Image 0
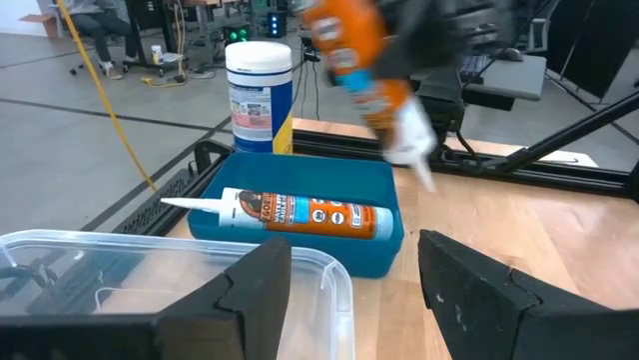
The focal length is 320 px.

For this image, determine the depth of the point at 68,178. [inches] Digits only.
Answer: 81.2
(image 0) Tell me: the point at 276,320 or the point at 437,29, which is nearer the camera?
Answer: point at 276,320
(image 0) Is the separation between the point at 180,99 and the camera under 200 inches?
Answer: yes
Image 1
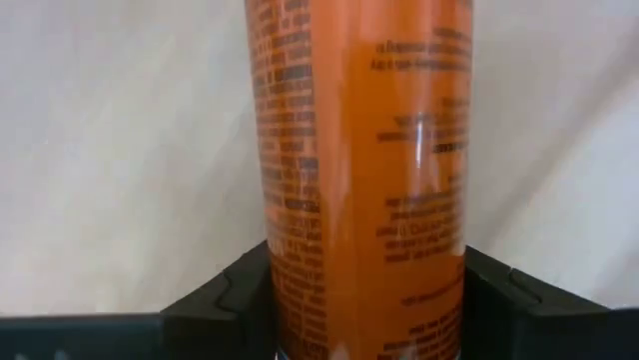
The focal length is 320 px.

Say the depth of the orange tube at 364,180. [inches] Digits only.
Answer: 2.3
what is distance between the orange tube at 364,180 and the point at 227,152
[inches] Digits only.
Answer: 3.0
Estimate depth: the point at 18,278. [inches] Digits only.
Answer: 5.0
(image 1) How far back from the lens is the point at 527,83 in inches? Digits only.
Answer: 4.7
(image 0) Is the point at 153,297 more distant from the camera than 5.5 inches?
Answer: yes
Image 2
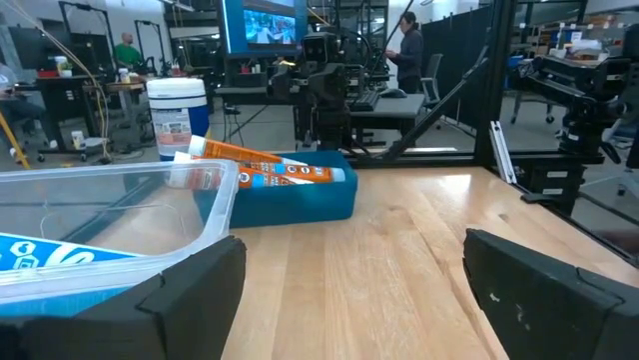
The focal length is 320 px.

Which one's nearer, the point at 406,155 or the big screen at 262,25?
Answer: point at 406,155
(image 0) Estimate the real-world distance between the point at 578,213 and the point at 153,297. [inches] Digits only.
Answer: 24.1
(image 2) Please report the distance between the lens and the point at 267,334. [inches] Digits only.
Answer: 12.0
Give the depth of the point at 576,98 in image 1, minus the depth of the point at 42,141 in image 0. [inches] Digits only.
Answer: -92.3
